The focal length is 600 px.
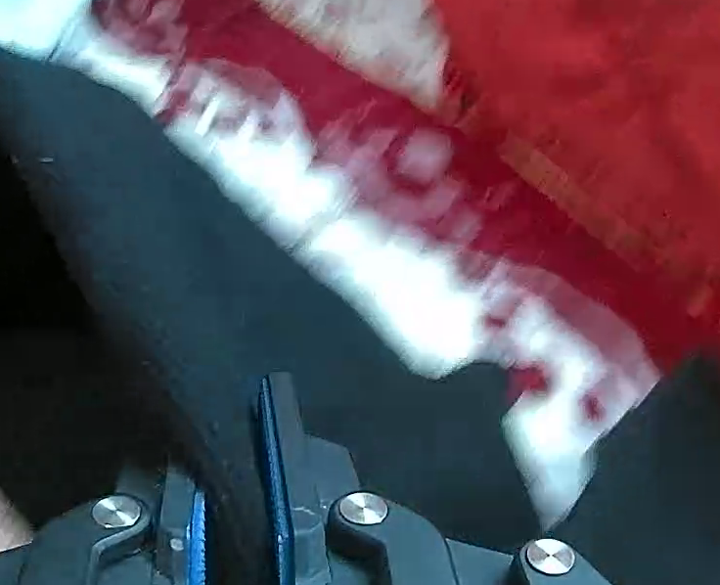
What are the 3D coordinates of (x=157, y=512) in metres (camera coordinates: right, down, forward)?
(-0.028, 0.033, 0.080)

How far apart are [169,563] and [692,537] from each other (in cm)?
23.1

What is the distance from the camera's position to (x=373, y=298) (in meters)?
0.276

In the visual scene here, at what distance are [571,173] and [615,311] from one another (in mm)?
114

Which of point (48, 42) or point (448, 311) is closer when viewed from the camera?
point (448, 311)

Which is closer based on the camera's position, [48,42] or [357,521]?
[357,521]

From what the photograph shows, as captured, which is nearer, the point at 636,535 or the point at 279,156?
the point at 636,535

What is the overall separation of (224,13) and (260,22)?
3.2 cm

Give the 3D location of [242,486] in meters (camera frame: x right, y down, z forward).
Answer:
(-0.017, 0.030, 0.089)

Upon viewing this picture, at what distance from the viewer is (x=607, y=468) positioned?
235 mm

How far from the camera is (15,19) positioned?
0.361 metres

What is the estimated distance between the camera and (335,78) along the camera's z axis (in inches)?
15.76

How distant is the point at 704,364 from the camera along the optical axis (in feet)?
0.922

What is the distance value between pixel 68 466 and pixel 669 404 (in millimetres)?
262

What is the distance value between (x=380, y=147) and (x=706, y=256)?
222 mm

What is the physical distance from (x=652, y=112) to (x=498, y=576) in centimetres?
32.0

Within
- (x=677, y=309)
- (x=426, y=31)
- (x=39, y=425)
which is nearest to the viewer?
(x=39, y=425)

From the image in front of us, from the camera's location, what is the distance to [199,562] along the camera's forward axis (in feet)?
0.240

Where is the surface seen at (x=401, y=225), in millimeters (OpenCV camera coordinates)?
(22, -34, 309)

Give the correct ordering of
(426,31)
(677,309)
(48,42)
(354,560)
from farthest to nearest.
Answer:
1. (426,31)
2. (48,42)
3. (677,309)
4. (354,560)

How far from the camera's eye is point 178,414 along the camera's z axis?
0.096m

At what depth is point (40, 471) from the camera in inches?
7.61

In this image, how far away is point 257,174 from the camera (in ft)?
1.050
